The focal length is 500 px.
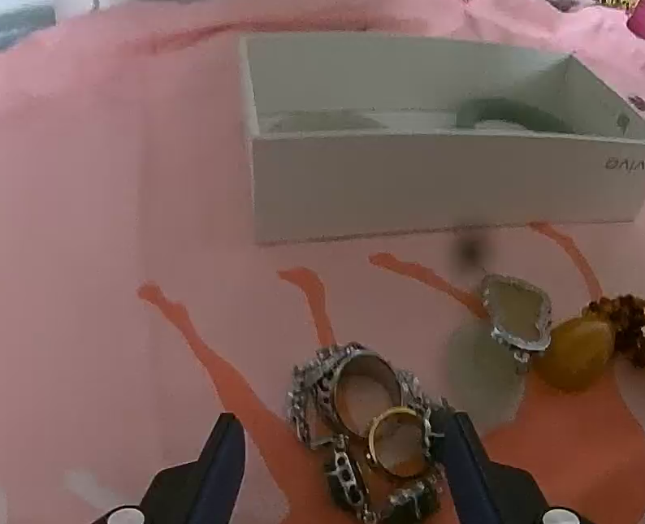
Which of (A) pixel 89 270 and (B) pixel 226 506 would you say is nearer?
(B) pixel 226 506

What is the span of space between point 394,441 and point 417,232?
0.089m

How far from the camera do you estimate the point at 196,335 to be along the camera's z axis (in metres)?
0.156

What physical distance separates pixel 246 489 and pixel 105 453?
43 mm

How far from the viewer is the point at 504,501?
80 mm

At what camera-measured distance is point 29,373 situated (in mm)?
140

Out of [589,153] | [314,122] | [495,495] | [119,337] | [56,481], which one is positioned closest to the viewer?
[495,495]

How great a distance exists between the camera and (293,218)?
0.582ft

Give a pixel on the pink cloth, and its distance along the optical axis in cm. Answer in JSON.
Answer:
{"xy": [18, 234], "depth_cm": 18.2}

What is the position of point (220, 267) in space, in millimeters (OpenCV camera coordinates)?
(-36, 2, 175)

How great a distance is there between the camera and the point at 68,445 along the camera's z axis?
0.413 feet

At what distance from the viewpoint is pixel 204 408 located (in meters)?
0.138

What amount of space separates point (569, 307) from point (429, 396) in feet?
0.238

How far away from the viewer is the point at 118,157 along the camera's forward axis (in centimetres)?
21.7

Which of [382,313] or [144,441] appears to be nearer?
[144,441]

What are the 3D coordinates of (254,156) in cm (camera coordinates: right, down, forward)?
(-2.2, -3.4, 15.6)

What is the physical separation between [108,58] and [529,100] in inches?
9.74

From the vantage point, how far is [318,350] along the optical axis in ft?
0.504
